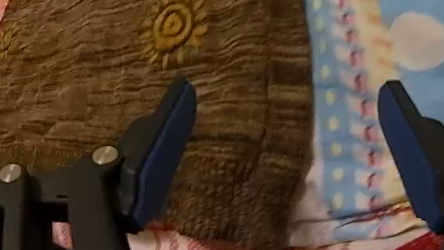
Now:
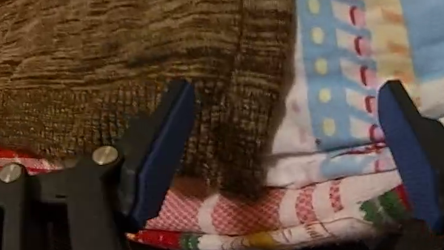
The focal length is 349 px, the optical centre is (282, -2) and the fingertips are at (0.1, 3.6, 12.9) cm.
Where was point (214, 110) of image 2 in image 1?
[244, 186]
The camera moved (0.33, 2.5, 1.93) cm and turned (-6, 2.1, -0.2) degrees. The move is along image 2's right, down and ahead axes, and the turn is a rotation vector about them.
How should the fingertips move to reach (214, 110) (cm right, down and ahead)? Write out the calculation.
In image 1: (244, 186)
Lens distortion: too large to triangulate
Estimated depth ≈ 11.8 cm
Right of the camera ≈ -2.4 cm
Down from the camera ≈ 4.0 cm
From the fingertips = (right, down, depth) - fingertips = (-2.4, 4.0, 11.8) - (0.1, 3.6, 12.9) = (-2.5, 0.4, -1.1) cm
Would closing now pinch that exact spot? maybe
